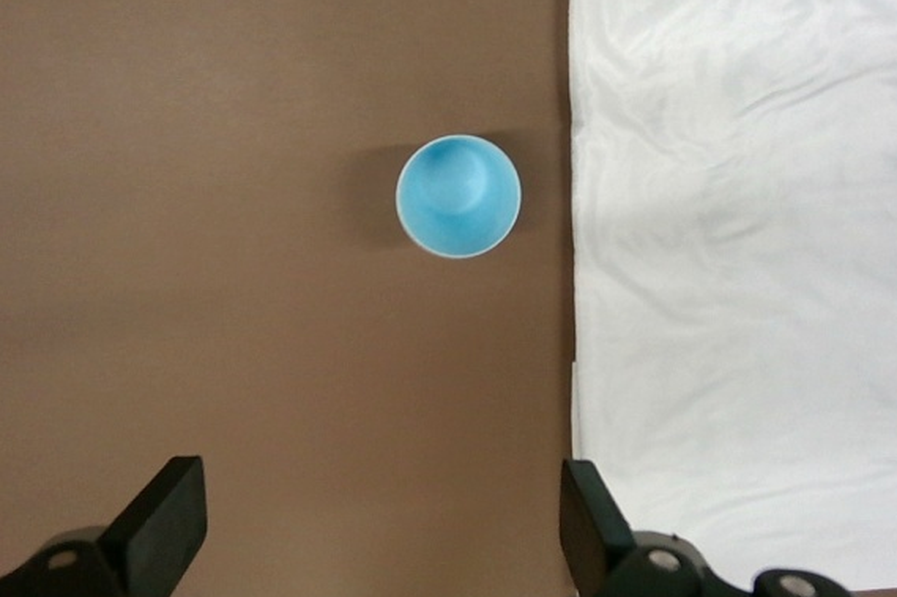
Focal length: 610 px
**what sideways move puts the gripper in line with the cup located at (456, 197)?**
3.6 centimetres to the right

**How far should the end effector advance along its axis to be level with the cup located at (456, 197)?**
about 30.0 centimetres

